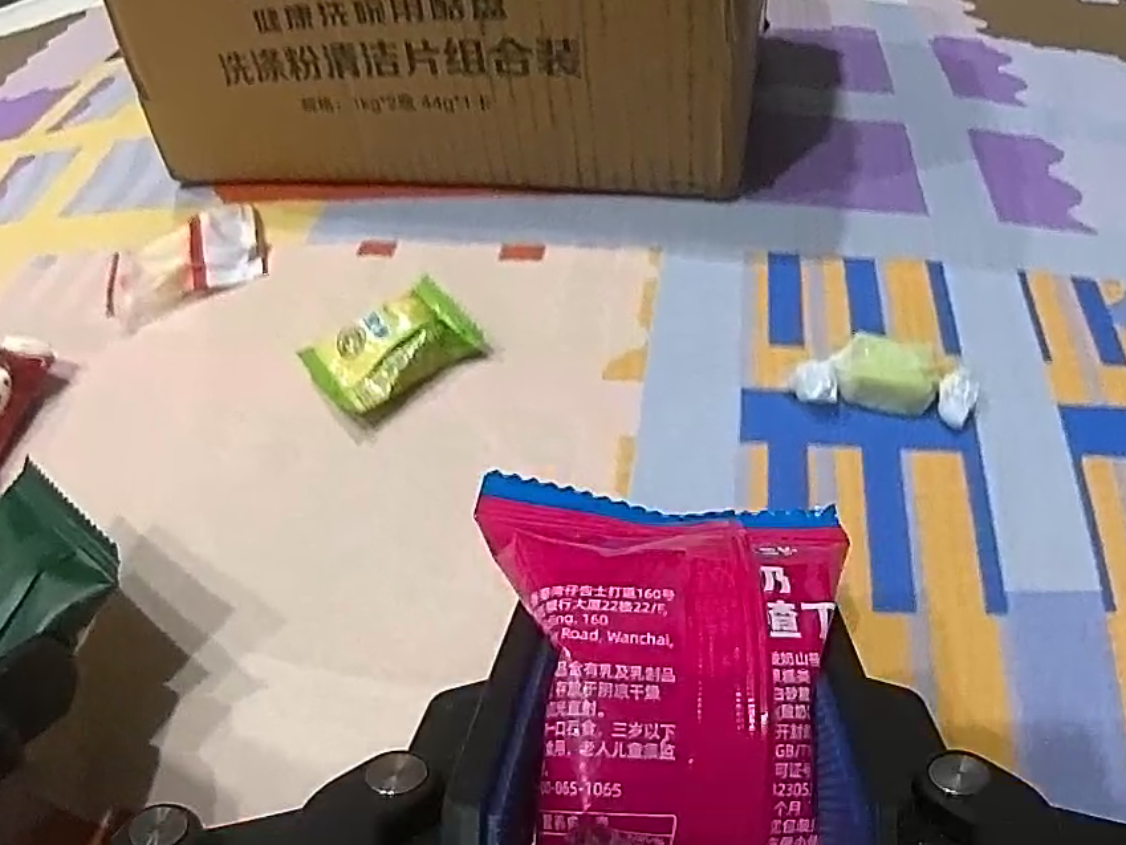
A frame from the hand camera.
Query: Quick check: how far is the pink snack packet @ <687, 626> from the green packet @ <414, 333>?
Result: ~14.0 centimetres
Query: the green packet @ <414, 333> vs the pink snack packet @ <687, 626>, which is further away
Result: the green packet
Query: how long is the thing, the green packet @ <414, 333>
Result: ~4.4 centimetres
